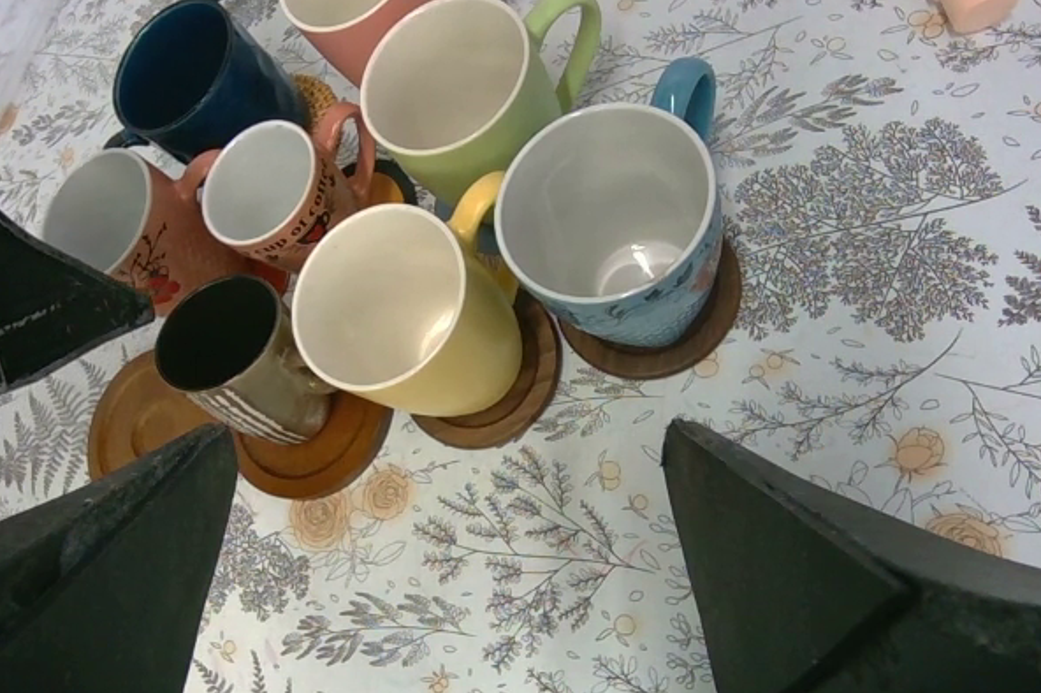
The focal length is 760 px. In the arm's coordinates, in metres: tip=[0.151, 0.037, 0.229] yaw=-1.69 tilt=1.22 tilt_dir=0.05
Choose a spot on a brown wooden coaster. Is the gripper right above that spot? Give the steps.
Brown wooden coaster: at (633, 363)
Where the gripper would land: (656, 522)
Offset right in the image ~ -0.003 m
Offset up in the image ~ 0.074 m
Image right, in the arm's axes = (cos(yaw), sin(yaw)) = (cos(-1.69), sin(-1.69)) = (-0.119, -0.993)
Image up, in the arm's axes = (-sin(yaw), cos(yaw)) = (0.993, -0.119)
Move = offset right * image right + offset up * image up = -0.003 * (-0.119, -0.993) + 0.074 * (0.993, -0.119) = (0.074, -0.006) m
Goal = tip + move = (0.151, 0.037) + (0.074, -0.006) = (0.225, 0.031) m
Distance to move = sqrt(0.074**2 + (-0.006)**2) = 0.074 m
Lined up (within 0.02 m)? 0.074 >= 0.02, so no
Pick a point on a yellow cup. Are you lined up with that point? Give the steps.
Yellow cup: at (405, 320)
Where the gripper would land: (656, 522)
Offset right in the image ~ -0.110 m
Offset up in the image ~ 0.101 m
Image right, in the arm's axes = (cos(yaw), sin(yaw)) = (cos(-1.69), sin(-1.69)) = (-0.119, -0.993)
Image up, in the arm's axes = (-sin(yaw), cos(yaw)) = (0.993, -0.119)
Move = offset right * image right + offset up * image up = -0.110 * (-0.119, -0.993) + 0.101 * (0.993, -0.119) = (0.113, 0.097) m
Goal = tip + move = (0.151, 0.037) + (0.113, 0.097) = (0.264, 0.134) m
Distance to move = sqrt(0.113**2 + 0.097**2) = 0.149 m
Lined up (within 0.02 m)? 0.149 >= 0.02, so no
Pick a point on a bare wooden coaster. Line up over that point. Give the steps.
Bare wooden coaster: at (146, 412)
Where the gripper would land: (656, 522)
Offset right in the image ~ -0.310 m
Offset up in the image ~ 0.079 m
Image right, in the arm's axes = (cos(yaw), sin(yaw)) = (cos(-1.69), sin(-1.69)) = (-0.119, -0.993)
Image up, in the arm's axes = (-sin(yaw), cos(yaw)) = (0.993, -0.119)
Move = offset right * image right + offset up * image up = -0.310 * (-0.119, -0.993) + 0.079 * (0.993, -0.119) = (0.115, 0.298) m
Goal = tip + move = (0.151, 0.037) + (0.115, 0.298) = (0.266, 0.335) m
Distance to move = sqrt(0.115**2 + 0.298**2) = 0.319 m
Lined up before the move (within 0.02 m)? 0.319 >= 0.02, so no
